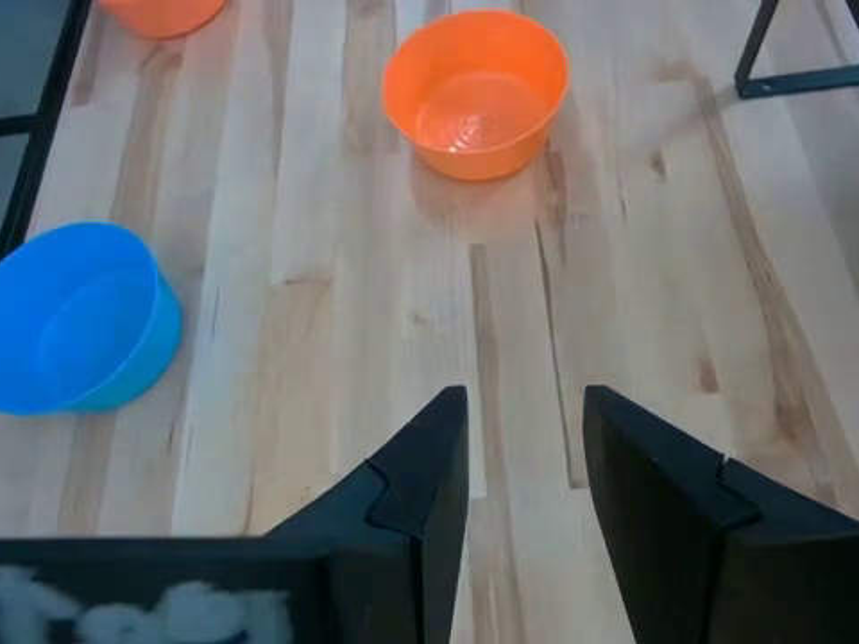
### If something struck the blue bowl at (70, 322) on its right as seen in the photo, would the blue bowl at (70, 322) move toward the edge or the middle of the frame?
the edge

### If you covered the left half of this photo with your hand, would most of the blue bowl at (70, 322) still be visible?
no

